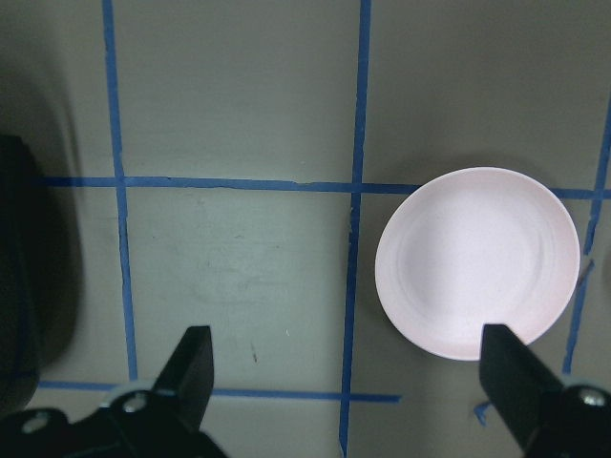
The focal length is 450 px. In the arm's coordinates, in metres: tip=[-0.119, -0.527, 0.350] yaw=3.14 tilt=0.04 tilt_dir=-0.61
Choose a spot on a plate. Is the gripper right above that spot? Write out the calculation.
Plate: pixel (477, 275)
Spot straight below the gripper: (340, 211)
Offset right in the picture ~ 0.140 m
Offset up in the picture ~ -0.068 m
Picture right, in the arm's axes = (cos(yaw), sin(yaw)) = (cos(3.14), sin(3.14)) = (-1.000, 0.002)
Picture up, in the arm's axes = (-sin(yaw), cos(yaw)) = (-0.002, -1.000)
Move = offset right * picture right + offset up * picture up = 0.140 * (-1.000, 0.002) + (-0.068) * (-0.002, -1.000) = (-0.140, 0.068) m
New position = tip + move = (-0.119, -0.527) + (-0.140, 0.068) = (-0.259, -0.459) m
Length of the move = sqrt((-0.140)**2 + 0.068**2) = 0.156 m
Lined up (within 0.02 m)? 0.156 >= 0.02, so no
